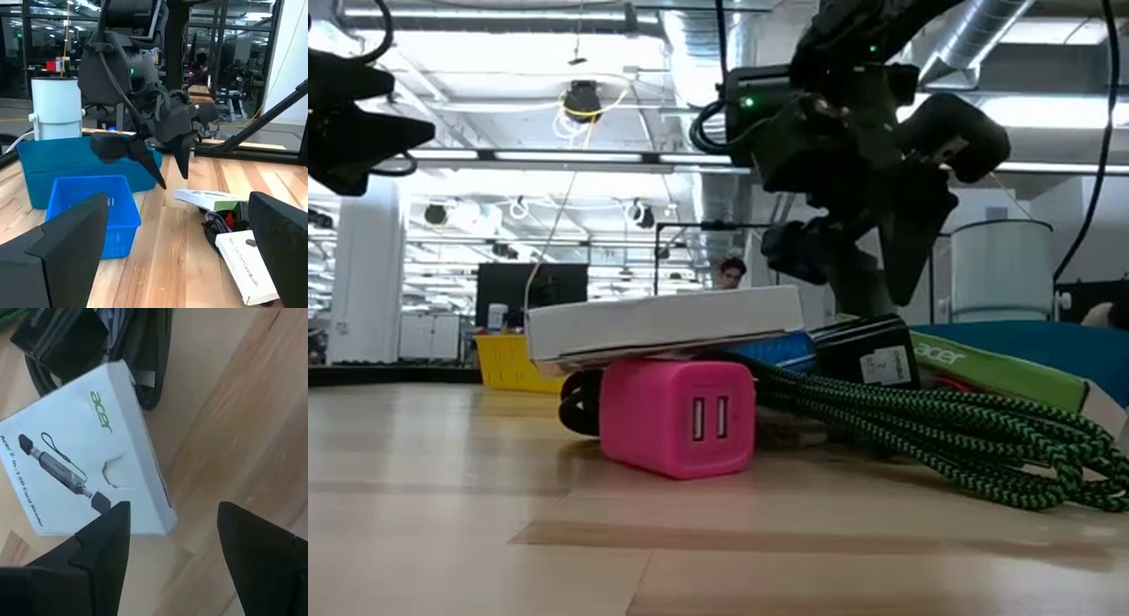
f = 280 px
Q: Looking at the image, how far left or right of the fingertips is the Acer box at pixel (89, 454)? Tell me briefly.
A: For the Acer box at pixel (89, 454): 4.1 cm left.
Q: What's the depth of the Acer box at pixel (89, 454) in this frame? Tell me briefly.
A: Roughly 14.2 cm.
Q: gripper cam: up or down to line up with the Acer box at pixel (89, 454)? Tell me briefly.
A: Direction: up.
